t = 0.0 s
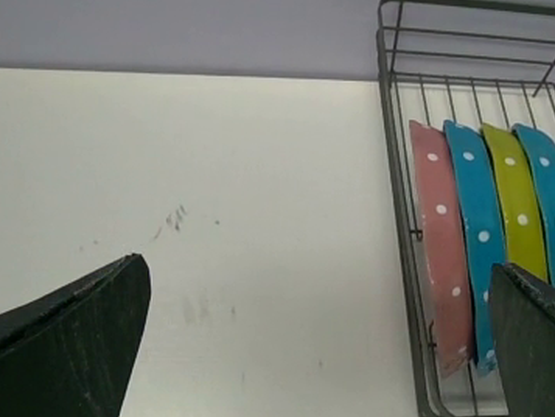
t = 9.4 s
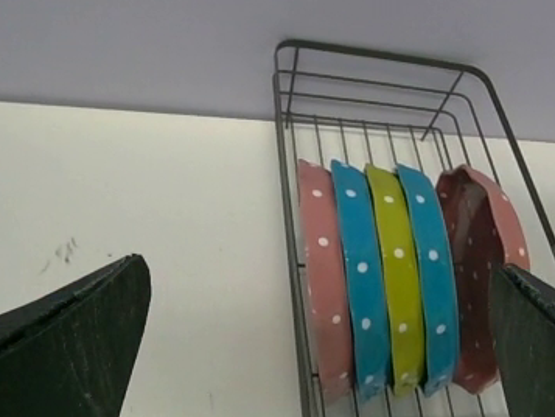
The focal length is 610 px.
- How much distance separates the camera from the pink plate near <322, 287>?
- The pink plate near <322, 287> has a depth from the camera of 0.406 m.
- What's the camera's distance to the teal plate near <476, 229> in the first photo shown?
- Looking through the camera, the teal plate near <476, 229> in the first photo shown is about 0.374 m away.
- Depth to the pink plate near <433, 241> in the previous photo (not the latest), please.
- The depth of the pink plate near <433, 241> in the previous photo (not the latest) is 0.373 m.
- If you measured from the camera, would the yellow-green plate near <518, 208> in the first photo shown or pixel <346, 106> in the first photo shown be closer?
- Checking the yellow-green plate near <518, 208> in the first photo shown against pixel <346, 106> in the first photo shown, the one with less depth is the yellow-green plate near <518, 208> in the first photo shown.
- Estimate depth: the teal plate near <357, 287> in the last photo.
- The distance between the camera and the teal plate near <357, 287> in the last photo comes out to 0.409 m.
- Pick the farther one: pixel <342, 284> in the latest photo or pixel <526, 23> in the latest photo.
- Measured from the camera, the farther of pixel <342, 284> in the latest photo and pixel <526, 23> in the latest photo is pixel <526, 23> in the latest photo.
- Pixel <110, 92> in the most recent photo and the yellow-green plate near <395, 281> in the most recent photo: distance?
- The straight-line distance between pixel <110, 92> in the most recent photo and the yellow-green plate near <395, 281> in the most recent photo is 0.386 m.
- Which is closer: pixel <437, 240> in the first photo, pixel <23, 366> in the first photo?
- Of pixel <437, 240> in the first photo and pixel <23, 366> in the first photo, the camera is closer to pixel <23, 366> in the first photo.
